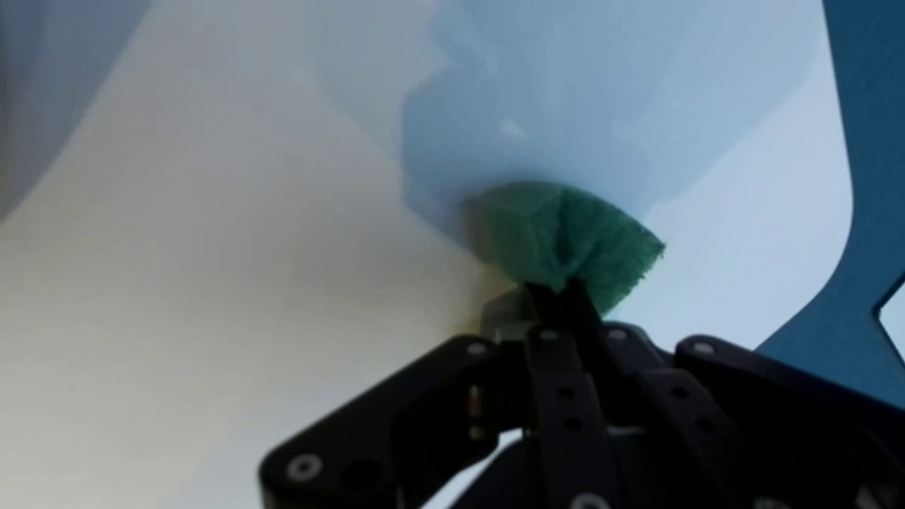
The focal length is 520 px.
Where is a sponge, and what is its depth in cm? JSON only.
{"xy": [561, 235], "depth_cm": 15.4}
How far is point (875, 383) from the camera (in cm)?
56.5
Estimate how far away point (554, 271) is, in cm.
15.5
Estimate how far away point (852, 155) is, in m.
0.455
